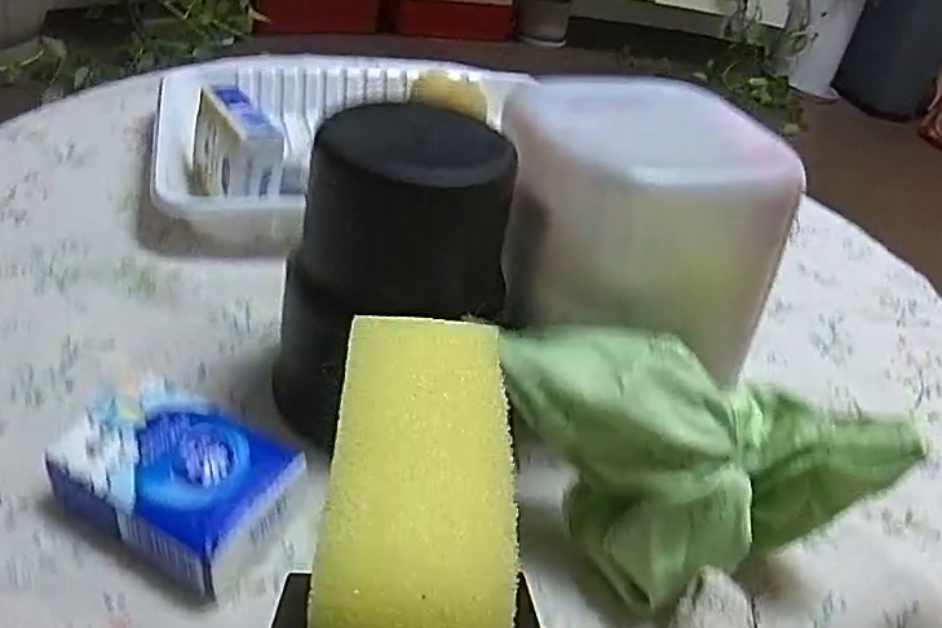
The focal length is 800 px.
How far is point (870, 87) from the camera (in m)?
2.30
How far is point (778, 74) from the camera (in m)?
2.27
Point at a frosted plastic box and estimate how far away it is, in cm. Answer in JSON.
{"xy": [654, 198], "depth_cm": 24.6}
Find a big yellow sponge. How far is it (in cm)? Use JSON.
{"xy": [410, 606], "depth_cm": 8.8}
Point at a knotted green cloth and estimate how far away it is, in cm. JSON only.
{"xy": [698, 477], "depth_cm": 23.7}
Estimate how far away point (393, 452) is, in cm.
10.3
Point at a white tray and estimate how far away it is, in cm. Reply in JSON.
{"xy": [295, 87], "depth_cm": 51.2}
